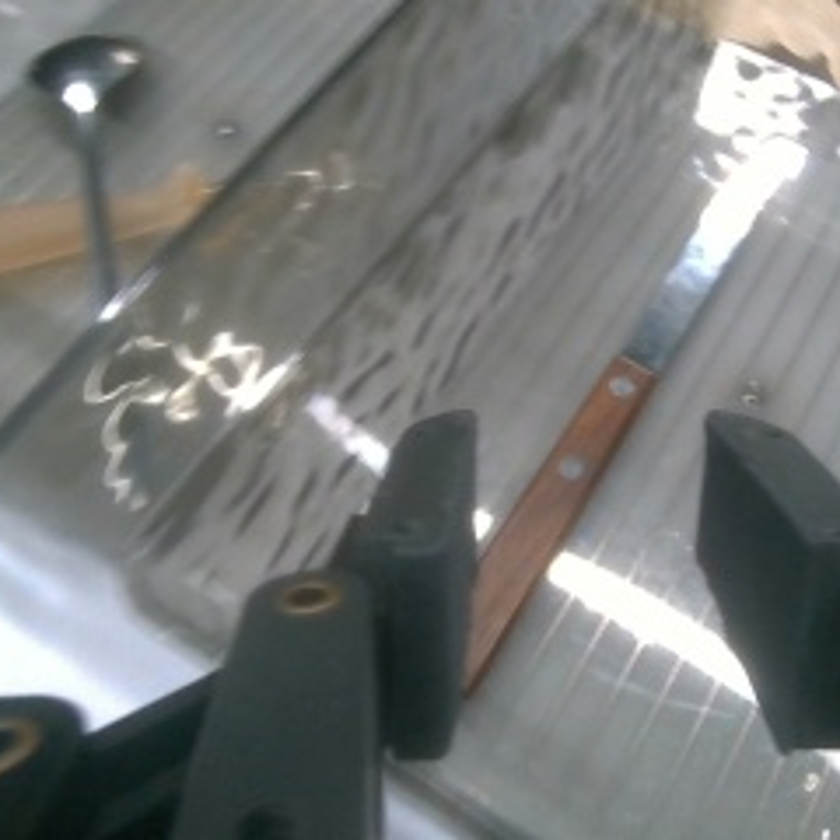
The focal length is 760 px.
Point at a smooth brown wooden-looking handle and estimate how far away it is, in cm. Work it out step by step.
Position in the image: (533, 533)
Edge pixels: (516, 505), (564, 534)
Size in pixels = sqrt((564 - 516)^2 + (534 - 505)^2) = 56 px
Physical size ≈ 1.4 cm
Depth = focal length * physical size / size in pixels = 760 * 1.4 / 56 = 19.0 cm
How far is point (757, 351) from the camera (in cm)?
22.6
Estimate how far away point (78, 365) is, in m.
0.133
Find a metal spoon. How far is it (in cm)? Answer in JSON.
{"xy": [92, 61], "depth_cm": 24.6}
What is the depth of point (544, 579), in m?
0.194
